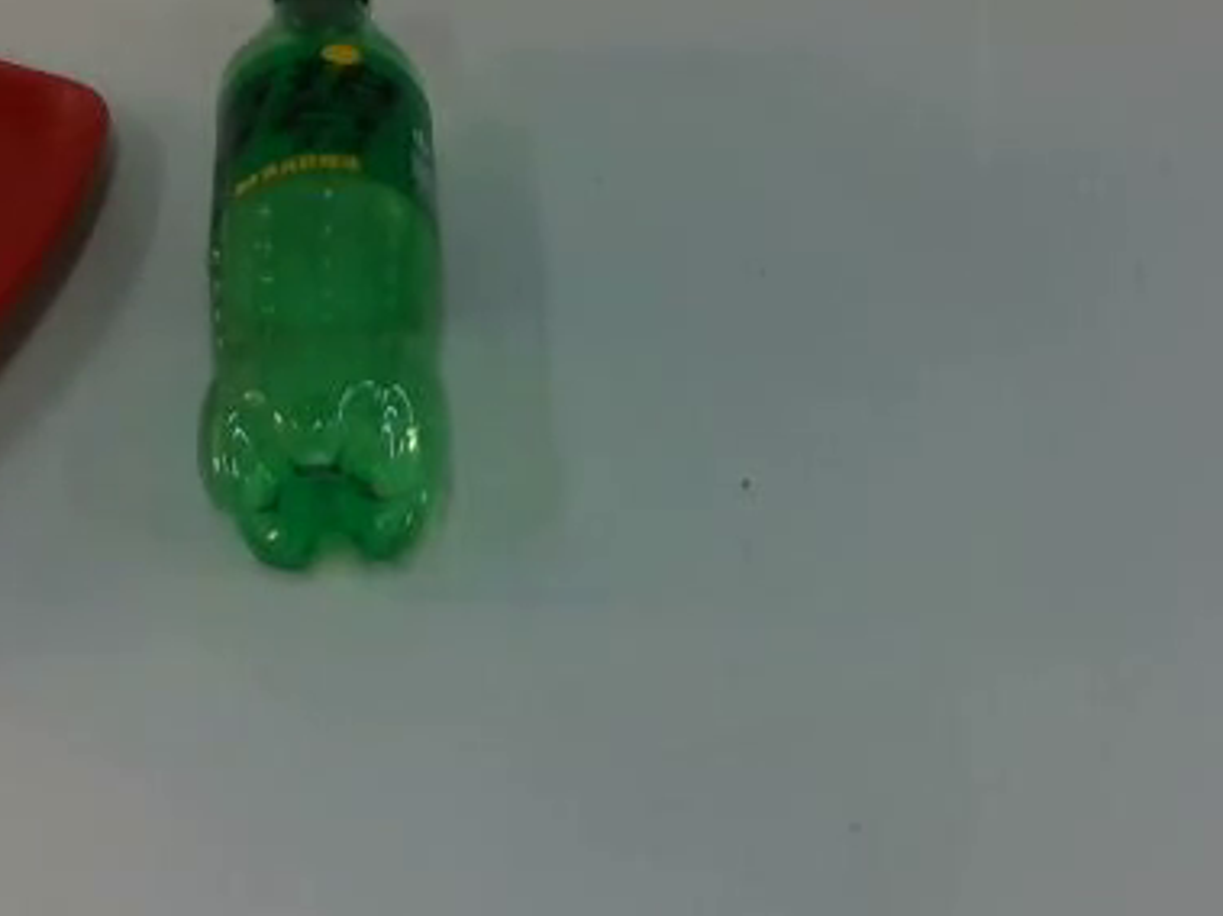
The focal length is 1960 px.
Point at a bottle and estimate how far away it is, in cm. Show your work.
Location: (324, 401)
Edge pixels: (211, 251), (437, 251)
Apparent span = 437 - 211 = 226 px
Physical span ≈ 6.0 cm
Distance = focal length * physical span / apparent span = 1960 * 6.0 / 226 = 52.0 cm
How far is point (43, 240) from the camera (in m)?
0.575
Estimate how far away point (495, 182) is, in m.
0.619
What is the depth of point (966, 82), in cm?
65.1
